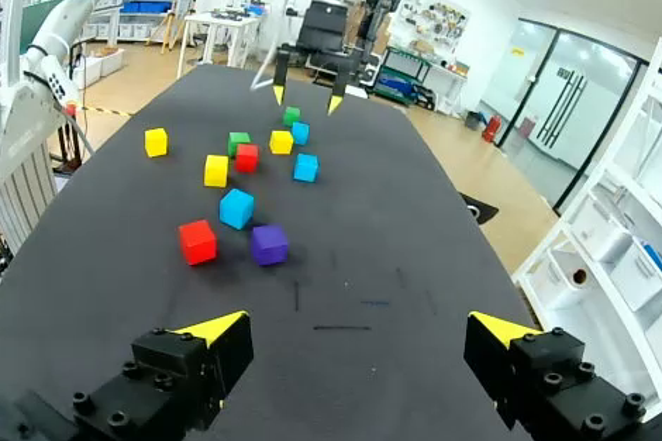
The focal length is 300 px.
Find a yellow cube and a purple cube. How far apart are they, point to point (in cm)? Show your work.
Yellow cube: at (217, 165), depth ≈ 34.8 cm
Purple cube: at (268, 240), depth ≈ 28.7 cm
Offset in the image plane ≈ 13.0 cm
Depth offset = 34.8 − 28.7 = 6.1 cm
Straight-line distance = √(offset in the image plane² + depth offset²) = √(13.0² + 6.1²) = 14.4 cm
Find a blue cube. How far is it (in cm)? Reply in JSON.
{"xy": [237, 207], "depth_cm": 30.9}
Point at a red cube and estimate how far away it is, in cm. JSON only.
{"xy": [196, 235], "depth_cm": 25.3}
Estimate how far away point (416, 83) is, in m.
3.993
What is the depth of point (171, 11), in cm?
270.7
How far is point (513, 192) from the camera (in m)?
3.029
